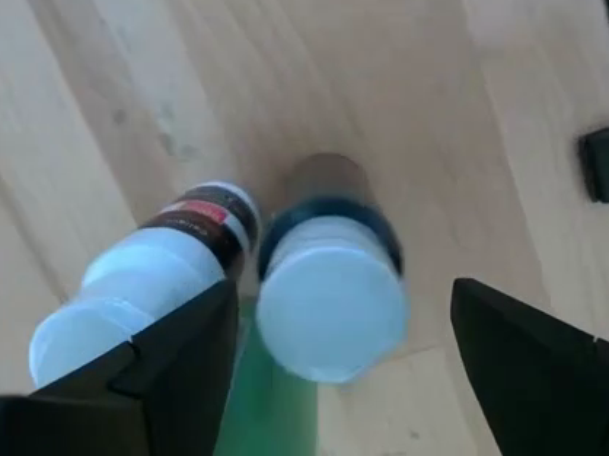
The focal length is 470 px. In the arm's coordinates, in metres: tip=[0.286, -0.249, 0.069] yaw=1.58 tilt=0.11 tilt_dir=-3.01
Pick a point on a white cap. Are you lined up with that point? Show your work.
White cap: pixel (331, 312)
Spot straight below the gripper: (341, 295)
Offset right in the image ≈ -0.004 m
Offset up in the image ≈ 0.007 m (measured in the arm's xy plane; from this camera angle, the point appears below the landing spot)
Image right, in the arm's axes = (cos(yaw), sin(yaw)) = (cos(1.58), sin(1.58)) = (-0.009, 1.000)
Image up, in the arm's axes = (-sin(yaw), cos(yaw)) = (-1.000, -0.009)
Move = offset right × image right + offset up × image up = -0.004 × (-0.009, 1.000) + 0.007 × (-1.000, -0.009) = (-0.007, -0.004) m
Target = tip + move = (0.286, -0.249) + (-0.007, -0.004) = (0.279, -0.253) m
Length of the move = √((-0.007)² + (-0.004)²) = 0.008 m
Lined up (within 0.02 m)? 0.008 < 0.02, so yes
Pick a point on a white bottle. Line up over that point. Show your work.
White bottle: pixel (188, 249)
Spot straight below the gripper: (341, 295)
Offset right in the image ≈ -0.036 m
Offset up in the image ≈ 0.009 m
Image right, in the arm's axes = (cos(yaw), sin(yaw)) = (cos(1.58), sin(1.58)) = (-0.009, 1.000)
Image up, in the arm's axes = (-sin(yaw), cos(yaw)) = (-1.000, -0.009)
Move = offset right × image right + offset up × image up = -0.036 × (-0.009, 1.000) + 0.009 × (-1.000, -0.009) = (-0.009, -0.036) m
Target = tip + move = (0.286, -0.249) + (-0.009, -0.036) = (0.277, -0.285) m
Length of the move = √((-0.009)² + (-0.036)²) = 0.037 m
Lined up to begin with (within 0.02 m)? 0.037 ≥ 0.02, so no
